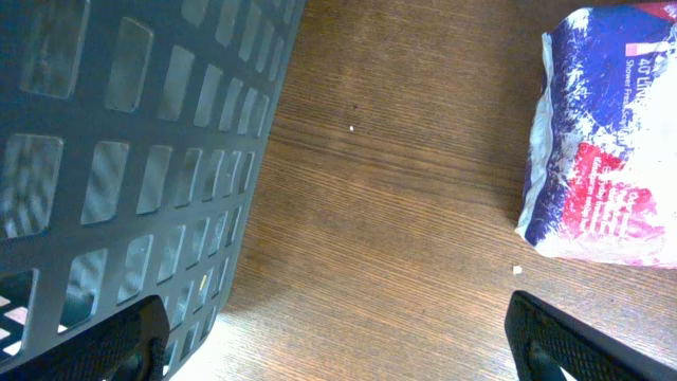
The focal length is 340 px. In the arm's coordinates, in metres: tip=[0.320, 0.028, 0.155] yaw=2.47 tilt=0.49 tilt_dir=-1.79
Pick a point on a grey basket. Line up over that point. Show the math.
Grey basket: pixel (142, 79)
Going straight down, the gripper lands at: (388, 233)
Gap right in the image ≈ -0.068 m
Gap up in the image ≈ 0.069 m
Image right, in the arm's axes = (cos(yaw), sin(yaw)) = (cos(2.47), sin(2.47)) = (-0.783, 0.622)
Image up, in the arm's axes = (-sin(yaw), cos(yaw)) = (-0.622, -0.783)
Move = gap right · image right + gap up · image up = -0.068 · (-0.783, 0.622) + 0.069 · (-0.622, -0.783) = (0.010, -0.096) m
New position = tip + move = (0.320, 0.028) + (0.010, -0.096) = (0.330, -0.068) m
Distance to move = √(0.010² + (-0.096)²) = 0.097 m
Lined up already (within 0.02 m)? 0.097 ≥ 0.02, so no
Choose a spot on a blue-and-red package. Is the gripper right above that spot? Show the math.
Blue-and-red package: pixel (598, 217)
Going straight down, the gripper lands at: (388, 233)
Gap right in the image ≈ 0.111 m
Gap up in the image ≈ 0.021 m
Image right, in the arm's axes = (cos(yaw), sin(yaw)) = (cos(2.47), sin(2.47)) = (-0.783, 0.622)
Image up, in the arm's axes = (-sin(yaw), cos(yaw)) = (-0.622, -0.783)
Move = gap right · image right + gap up · image up = 0.111 · (-0.783, 0.622) + 0.021 · (-0.622, -0.783) = (-0.100, 0.053) m
New position = tip + move = (0.320, 0.028) + (-0.100, 0.053) = (0.220, 0.081) m
Distance to move = √((-0.100)² + 0.053²) = 0.113 m
Lined up (within 0.02 m)? 0.113 ≥ 0.02, so no
